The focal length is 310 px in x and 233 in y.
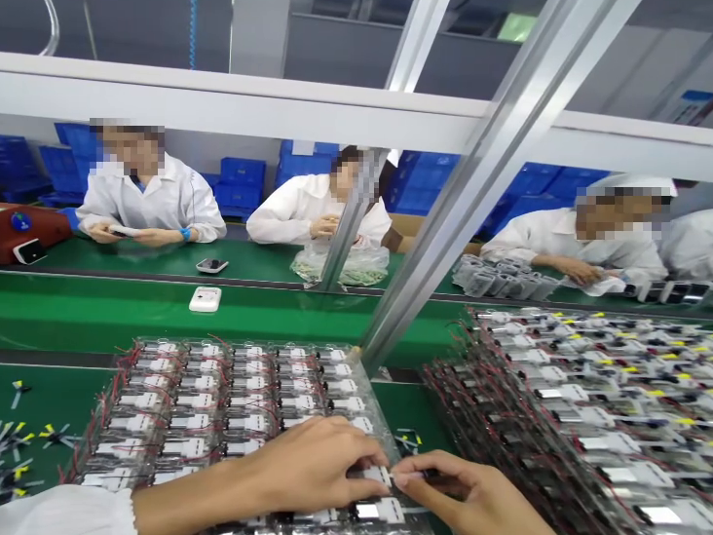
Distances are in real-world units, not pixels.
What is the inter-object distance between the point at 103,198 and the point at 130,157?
0.728ft

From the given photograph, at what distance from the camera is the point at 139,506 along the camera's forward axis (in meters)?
0.151

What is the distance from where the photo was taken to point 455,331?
1.692 feet

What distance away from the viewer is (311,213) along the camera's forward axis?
1074 millimetres

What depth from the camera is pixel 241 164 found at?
137.34 inches

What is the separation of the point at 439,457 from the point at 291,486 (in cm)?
14.5

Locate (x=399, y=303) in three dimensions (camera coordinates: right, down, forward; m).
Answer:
(0.053, 0.063, 0.423)

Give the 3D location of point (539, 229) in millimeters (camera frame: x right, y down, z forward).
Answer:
(689, -185, 1496)

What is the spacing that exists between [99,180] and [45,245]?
32.4cm

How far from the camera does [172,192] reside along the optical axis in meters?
0.918

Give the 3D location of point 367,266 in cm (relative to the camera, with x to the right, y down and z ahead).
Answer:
(2.6, -0.1, 91.1)

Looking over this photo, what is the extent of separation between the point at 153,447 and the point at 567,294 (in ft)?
4.726

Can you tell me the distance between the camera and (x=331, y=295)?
0.849m

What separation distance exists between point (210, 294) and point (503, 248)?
1230 mm

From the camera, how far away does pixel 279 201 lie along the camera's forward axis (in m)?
1.002

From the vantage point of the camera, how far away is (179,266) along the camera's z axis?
0.902m

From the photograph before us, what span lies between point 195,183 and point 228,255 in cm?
31.5

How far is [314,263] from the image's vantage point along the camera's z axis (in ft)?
2.804
